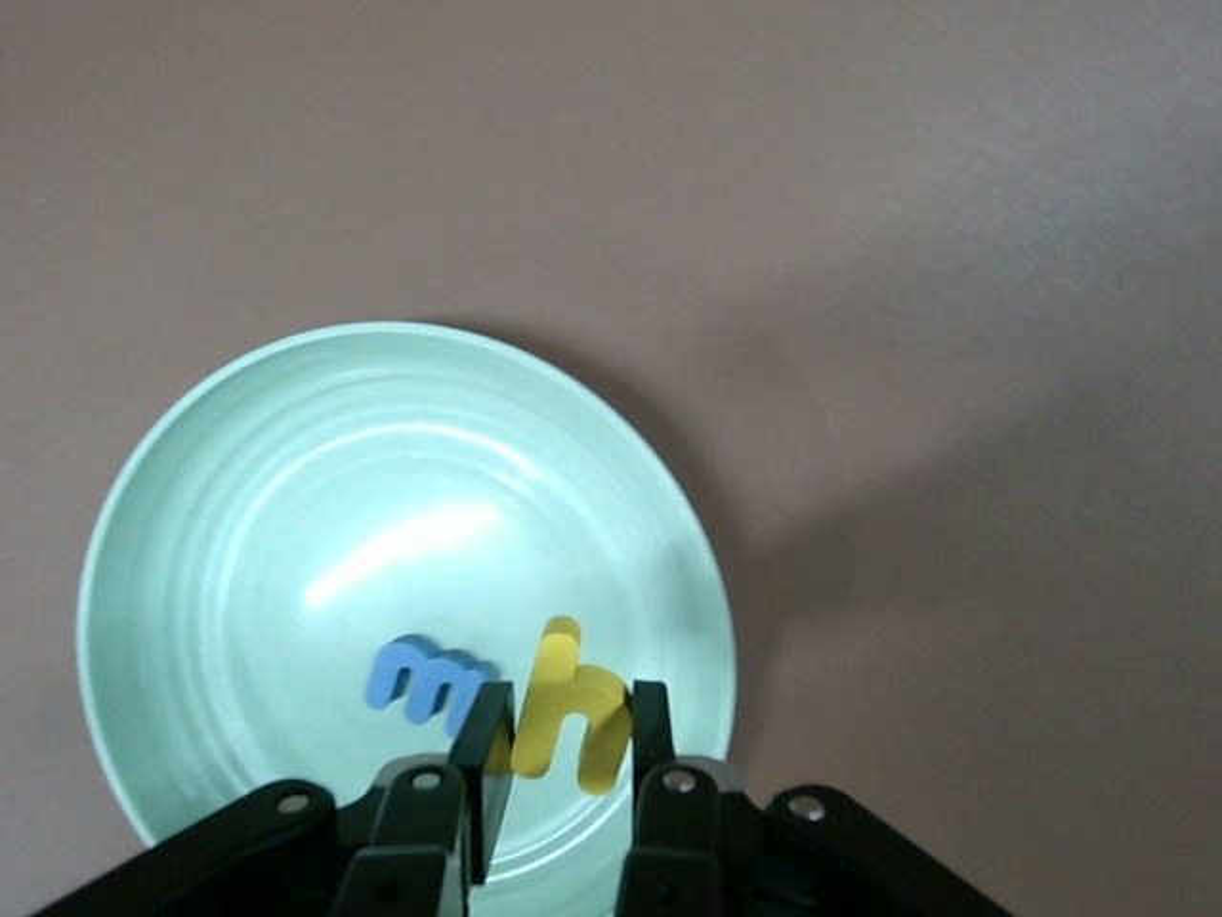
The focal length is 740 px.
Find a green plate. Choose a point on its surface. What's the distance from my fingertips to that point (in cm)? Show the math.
Where the fingertips would meet: at (570, 746), depth ≈ 16.4 cm
Green plate: at (367, 486), depth ≈ 23.5 cm
Ahead = object depth - fingertip depth = 23.5 - 16.4 = 7.1 cm
Right of the fingertips ≈ -6.9 cm
Down from the fingertips ≈ -5.6 cm
Distance = √(ahead² + right² + down²) = √(7.1² + (-6.9)² + (-5.6)²) = 11.4 cm
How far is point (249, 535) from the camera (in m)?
0.240
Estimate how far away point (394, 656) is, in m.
0.232
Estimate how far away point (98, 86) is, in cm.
24.1
